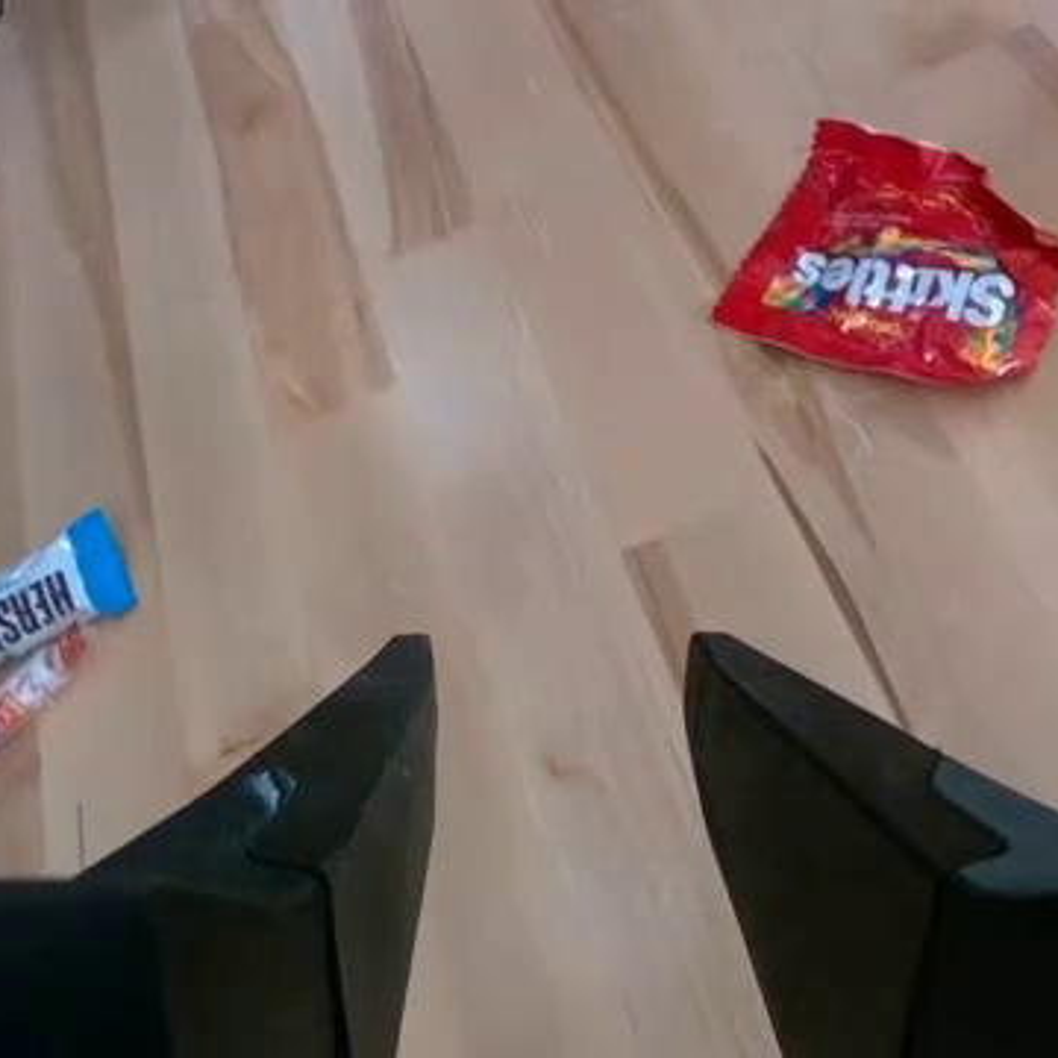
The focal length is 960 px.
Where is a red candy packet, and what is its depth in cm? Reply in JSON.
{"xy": [900, 277], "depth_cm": 25.2}
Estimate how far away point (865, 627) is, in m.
0.227
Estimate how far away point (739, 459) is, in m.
0.254
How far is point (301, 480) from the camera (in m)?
0.290
